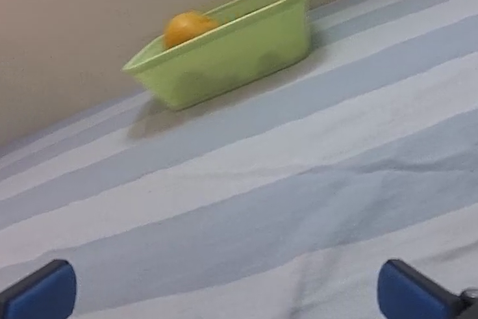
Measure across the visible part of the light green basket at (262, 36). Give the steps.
Actual size ≈ 15.2 cm
Edges: (141, 83), (306, 14)
Size in the image = √((306 - 141)² + (83 - 14)²) = 179 px
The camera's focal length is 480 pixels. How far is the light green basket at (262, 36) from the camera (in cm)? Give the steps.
Distance = focal length × actual size / size in the image = 480 × 15.2 / 179 = 40.8 cm
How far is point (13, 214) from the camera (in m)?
0.398
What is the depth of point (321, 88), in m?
0.327
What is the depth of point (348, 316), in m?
0.161
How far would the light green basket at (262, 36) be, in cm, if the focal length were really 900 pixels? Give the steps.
Distance = focal length × actual size / size in the image = 900 × 15.2 / 179 = 76.4 cm
